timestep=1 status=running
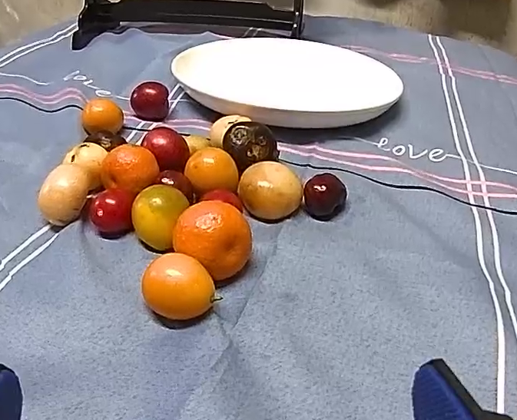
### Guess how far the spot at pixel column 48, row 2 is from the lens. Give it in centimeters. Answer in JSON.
{"value_cm": 144.7}

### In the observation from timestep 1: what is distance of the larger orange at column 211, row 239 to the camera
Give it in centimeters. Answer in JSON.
{"value_cm": 25.7}

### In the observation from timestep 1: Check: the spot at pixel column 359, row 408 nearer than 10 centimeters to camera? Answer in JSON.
{"value": false}

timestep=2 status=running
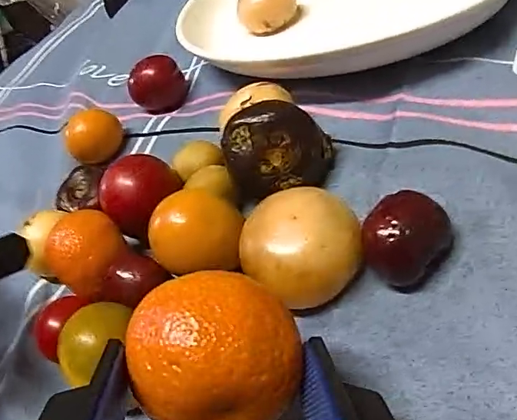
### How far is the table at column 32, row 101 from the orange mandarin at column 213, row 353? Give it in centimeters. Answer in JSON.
{"value_cm": 42.6}

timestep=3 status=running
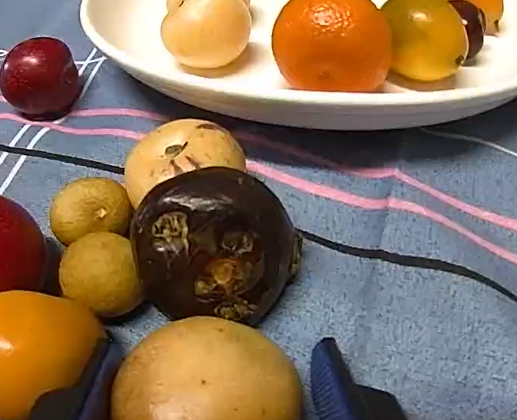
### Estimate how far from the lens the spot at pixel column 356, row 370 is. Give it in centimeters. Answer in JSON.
{"value_cm": 12.2}

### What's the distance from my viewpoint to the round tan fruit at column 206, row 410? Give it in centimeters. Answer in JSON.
{"value_cm": 9.1}

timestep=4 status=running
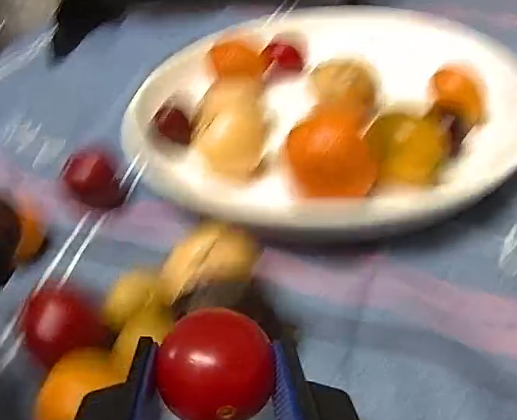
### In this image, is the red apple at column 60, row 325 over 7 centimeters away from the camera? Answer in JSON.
{"value": true}

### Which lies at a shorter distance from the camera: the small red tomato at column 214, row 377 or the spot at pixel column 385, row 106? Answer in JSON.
{"value": "small red tomato at column 214, row 377"}

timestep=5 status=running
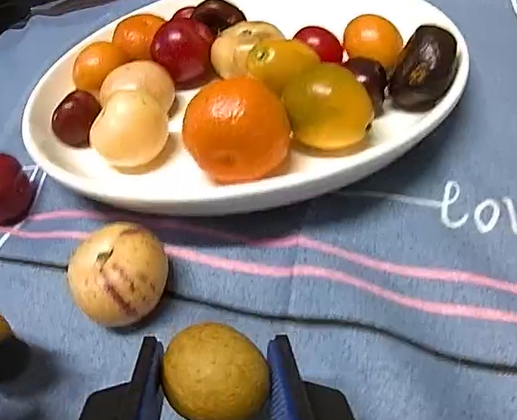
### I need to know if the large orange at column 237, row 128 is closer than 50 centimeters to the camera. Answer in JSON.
{"value": true}

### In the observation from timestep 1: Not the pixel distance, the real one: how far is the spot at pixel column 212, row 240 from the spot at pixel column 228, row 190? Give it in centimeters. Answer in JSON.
{"value_cm": 8.0}

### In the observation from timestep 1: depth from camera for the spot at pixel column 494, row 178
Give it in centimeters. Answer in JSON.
{"value_cm": 38.5}

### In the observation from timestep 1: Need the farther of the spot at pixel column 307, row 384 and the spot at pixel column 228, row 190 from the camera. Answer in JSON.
{"value": "spot at pixel column 228, row 190"}

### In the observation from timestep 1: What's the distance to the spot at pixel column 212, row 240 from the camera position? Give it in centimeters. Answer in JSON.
{"value_cm": 25.8}

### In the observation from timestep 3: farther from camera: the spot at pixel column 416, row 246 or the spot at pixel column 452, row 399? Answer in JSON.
{"value": "spot at pixel column 416, row 246"}

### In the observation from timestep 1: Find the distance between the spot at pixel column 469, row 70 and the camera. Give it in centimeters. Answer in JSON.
{"value_cm": 61.7}

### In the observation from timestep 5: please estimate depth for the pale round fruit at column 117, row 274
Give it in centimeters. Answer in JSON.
{"value_cm": 16.1}

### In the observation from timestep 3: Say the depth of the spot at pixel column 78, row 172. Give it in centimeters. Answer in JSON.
{"value_cm": 18.0}

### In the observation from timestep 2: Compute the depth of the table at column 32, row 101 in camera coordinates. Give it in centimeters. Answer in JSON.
{"value_cm": 43.7}

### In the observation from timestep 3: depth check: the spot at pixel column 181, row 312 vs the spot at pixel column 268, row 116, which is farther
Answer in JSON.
{"value": "spot at pixel column 268, row 116"}

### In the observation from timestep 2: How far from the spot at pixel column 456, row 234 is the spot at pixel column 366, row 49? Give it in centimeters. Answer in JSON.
{"value_cm": 10.0}

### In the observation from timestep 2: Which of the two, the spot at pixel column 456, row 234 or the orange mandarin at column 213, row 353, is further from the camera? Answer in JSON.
{"value": "spot at pixel column 456, row 234"}

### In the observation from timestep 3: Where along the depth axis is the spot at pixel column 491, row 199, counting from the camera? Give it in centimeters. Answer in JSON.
{"value_cm": 15.6}

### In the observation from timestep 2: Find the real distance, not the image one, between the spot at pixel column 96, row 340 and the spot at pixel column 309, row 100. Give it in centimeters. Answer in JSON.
{"value_cm": 16.9}

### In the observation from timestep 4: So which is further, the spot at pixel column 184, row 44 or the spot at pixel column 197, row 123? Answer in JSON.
{"value": "spot at pixel column 184, row 44"}

